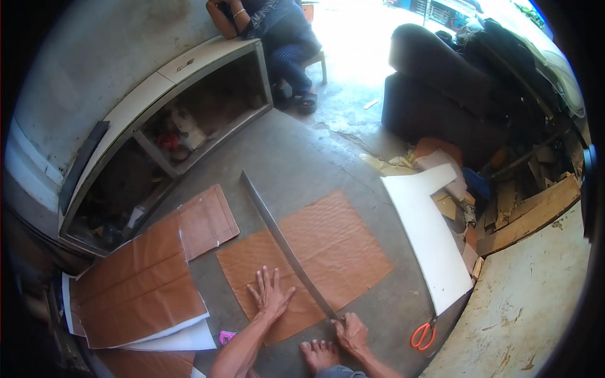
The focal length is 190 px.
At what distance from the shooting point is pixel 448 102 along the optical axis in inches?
23.87

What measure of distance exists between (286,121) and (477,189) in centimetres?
106.8

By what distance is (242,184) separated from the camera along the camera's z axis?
744 millimetres

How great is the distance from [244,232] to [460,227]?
910 mm

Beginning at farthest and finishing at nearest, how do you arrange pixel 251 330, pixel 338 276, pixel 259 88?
pixel 259 88 → pixel 338 276 → pixel 251 330

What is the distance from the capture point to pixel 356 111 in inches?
44.34

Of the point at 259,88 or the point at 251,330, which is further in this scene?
the point at 259,88

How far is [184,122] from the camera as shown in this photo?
76.2 cm

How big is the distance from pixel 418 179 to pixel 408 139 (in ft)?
1.077

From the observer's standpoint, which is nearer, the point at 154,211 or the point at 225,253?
the point at 225,253

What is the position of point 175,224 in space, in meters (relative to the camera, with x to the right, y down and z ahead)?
(-0.508, 0.127, 0.661)

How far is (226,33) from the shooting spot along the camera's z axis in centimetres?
63.1

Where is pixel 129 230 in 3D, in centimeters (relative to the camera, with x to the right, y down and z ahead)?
(-78.3, 17.1, 61.6)

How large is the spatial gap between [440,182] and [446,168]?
108mm

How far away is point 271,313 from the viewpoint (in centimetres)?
44.7

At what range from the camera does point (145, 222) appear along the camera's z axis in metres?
0.658

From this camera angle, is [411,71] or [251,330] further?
[411,71]

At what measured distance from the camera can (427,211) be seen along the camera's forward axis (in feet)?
2.140

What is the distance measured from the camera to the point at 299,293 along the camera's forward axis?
55.6cm

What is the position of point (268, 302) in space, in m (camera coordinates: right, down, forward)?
(-0.092, 0.316, 0.495)

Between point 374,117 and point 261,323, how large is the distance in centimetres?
121.5

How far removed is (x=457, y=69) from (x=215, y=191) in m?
1.106

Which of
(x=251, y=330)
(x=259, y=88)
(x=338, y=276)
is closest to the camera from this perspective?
(x=251, y=330)
